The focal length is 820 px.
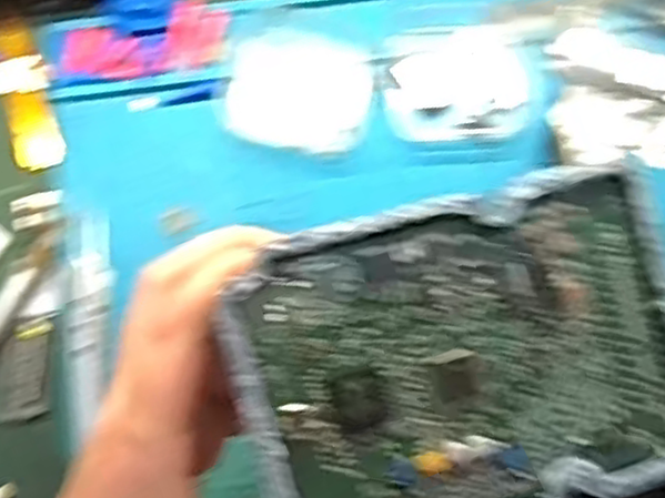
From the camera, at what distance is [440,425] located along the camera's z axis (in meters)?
0.243

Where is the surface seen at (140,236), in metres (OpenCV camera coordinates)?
(-0.083, -0.004, 0.355)

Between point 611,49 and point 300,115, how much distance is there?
151 millimetres

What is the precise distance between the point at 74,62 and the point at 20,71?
26mm

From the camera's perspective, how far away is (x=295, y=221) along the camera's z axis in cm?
35.5

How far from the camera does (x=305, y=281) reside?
0.801 ft

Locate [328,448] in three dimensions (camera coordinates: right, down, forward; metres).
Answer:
(-0.001, 0.060, 0.238)

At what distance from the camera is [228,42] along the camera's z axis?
1.282 ft

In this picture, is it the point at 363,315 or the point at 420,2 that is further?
the point at 420,2

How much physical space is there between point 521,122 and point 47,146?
8.54 inches

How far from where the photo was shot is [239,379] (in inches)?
9.20

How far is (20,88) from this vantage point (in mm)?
389

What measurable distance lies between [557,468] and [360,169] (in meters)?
0.171

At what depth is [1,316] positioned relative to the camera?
0.346m

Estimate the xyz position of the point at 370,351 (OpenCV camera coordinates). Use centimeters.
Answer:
(1.1, 3.2, 24.4)

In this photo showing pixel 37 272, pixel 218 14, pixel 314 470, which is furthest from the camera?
pixel 218 14

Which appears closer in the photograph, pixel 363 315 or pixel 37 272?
pixel 363 315

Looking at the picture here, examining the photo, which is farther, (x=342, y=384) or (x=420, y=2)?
(x=420, y=2)

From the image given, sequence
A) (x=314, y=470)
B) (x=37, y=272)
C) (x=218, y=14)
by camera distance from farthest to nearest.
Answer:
(x=218, y=14) > (x=37, y=272) > (x=314, y=470)

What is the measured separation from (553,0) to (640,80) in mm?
56

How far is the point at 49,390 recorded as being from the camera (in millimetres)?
342

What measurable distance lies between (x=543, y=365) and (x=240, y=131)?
0.187 m

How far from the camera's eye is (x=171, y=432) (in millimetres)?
242
